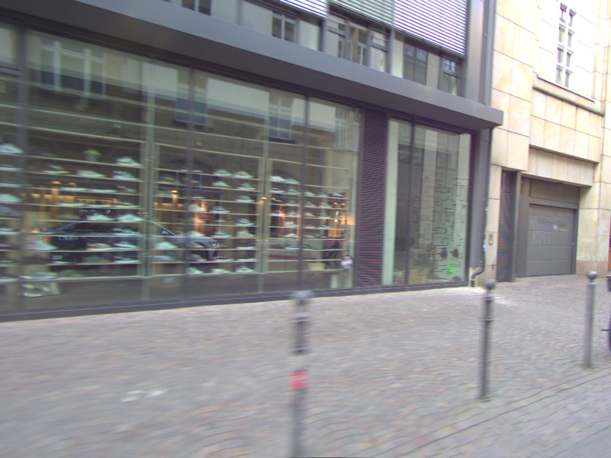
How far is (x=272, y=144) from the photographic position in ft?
39.4

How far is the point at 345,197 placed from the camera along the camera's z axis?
7.68 meters

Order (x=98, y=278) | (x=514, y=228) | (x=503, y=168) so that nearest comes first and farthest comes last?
(x=98, y=278) → (x=503, y=168) → (x=514, y=228)

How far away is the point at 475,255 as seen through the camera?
9237mm

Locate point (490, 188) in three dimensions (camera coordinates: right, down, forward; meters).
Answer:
(4.90, -1.04, 9.65)

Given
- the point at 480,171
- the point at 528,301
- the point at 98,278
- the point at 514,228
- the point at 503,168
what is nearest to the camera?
the point at 98,278

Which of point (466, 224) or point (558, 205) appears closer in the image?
point (466, 224)

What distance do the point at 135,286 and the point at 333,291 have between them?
3556 mm

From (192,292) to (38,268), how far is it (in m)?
2.12

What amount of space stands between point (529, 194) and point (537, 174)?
2.26ft

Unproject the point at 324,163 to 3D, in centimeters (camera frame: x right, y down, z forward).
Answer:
(44, -146, 868)

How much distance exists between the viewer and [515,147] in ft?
33.1

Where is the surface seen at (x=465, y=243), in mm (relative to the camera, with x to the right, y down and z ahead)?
(4081, 349, 9328)

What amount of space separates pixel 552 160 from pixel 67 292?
42.6ft

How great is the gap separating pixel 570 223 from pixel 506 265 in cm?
481

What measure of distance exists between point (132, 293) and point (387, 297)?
14.8 ft

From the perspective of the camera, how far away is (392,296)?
293 inches

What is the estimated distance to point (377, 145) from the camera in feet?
25.8

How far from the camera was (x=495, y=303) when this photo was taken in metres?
7.15

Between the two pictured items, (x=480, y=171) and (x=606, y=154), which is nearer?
(x=480, y=171)

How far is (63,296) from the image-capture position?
17.9 feet

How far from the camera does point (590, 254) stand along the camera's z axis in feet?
41.0

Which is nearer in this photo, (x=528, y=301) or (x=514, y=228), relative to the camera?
(x=528, y=301)
